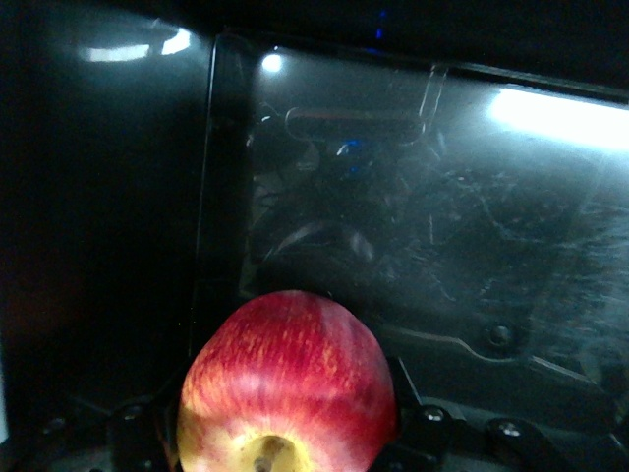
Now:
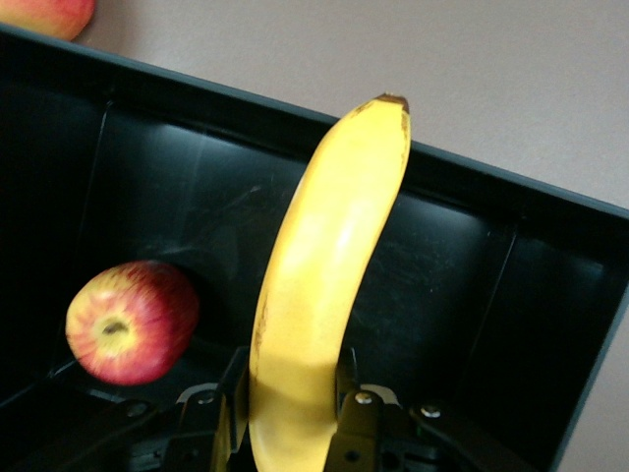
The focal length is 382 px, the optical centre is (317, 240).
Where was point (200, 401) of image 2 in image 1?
on the gripper
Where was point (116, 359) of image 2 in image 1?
out of view
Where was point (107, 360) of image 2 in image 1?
out of view
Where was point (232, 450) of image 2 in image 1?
on the gripper
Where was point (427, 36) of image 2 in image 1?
out of view
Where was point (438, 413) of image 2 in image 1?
on the gripper
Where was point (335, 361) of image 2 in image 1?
moved
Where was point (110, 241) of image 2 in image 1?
[243, 257]
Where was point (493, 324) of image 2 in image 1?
out of view
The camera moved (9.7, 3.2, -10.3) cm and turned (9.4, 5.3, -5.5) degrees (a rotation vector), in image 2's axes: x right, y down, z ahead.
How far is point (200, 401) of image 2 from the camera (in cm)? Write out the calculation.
In image 1: it moves with the camera, so can't triangulate
Estimated depth ≈ 11.7 cm
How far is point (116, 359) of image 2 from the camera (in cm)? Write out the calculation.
In image 1: out of view, so can't triangulate
Estimated depth ≈ 20.9 cm
